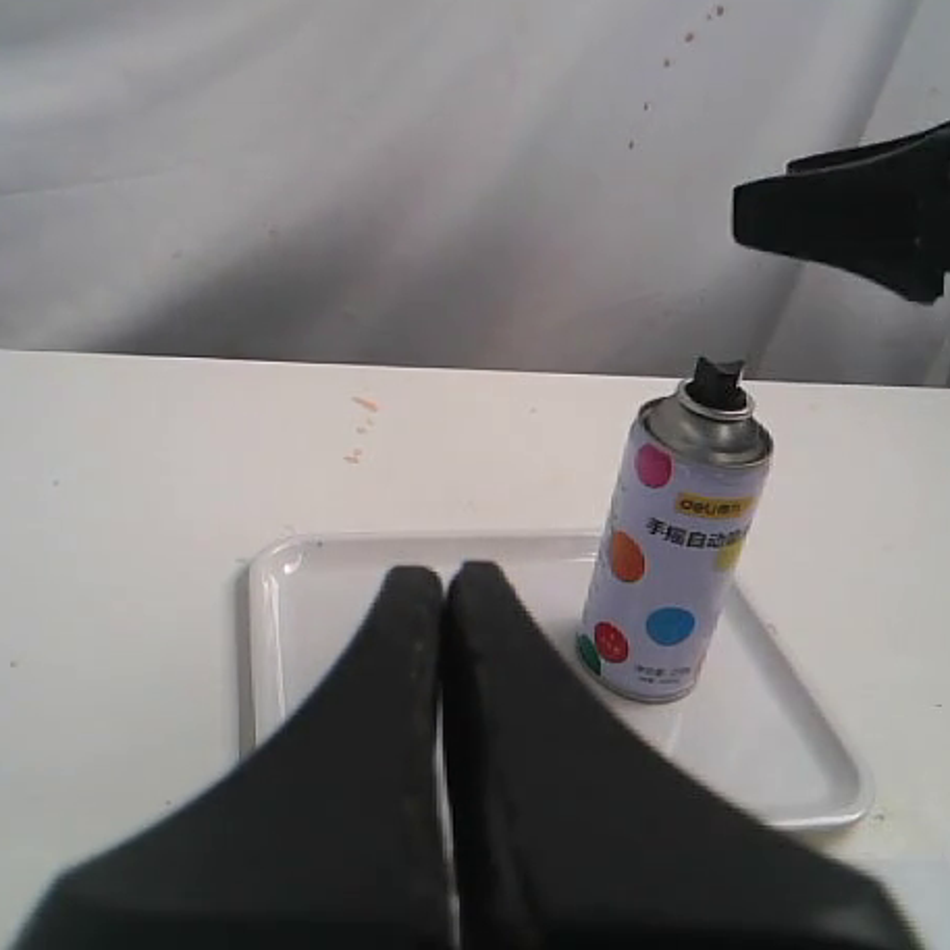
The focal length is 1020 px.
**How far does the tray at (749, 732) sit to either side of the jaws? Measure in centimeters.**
14.2 cm to the right

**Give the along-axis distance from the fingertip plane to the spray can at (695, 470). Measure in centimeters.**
About 29.0 cm

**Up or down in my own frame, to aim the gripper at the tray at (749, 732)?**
Down

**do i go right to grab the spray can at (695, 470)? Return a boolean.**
True

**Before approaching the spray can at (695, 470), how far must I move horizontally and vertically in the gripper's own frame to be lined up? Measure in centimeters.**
10.5 cm to the right and 10.4 cm down

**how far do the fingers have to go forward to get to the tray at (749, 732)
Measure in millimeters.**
About 293 mm

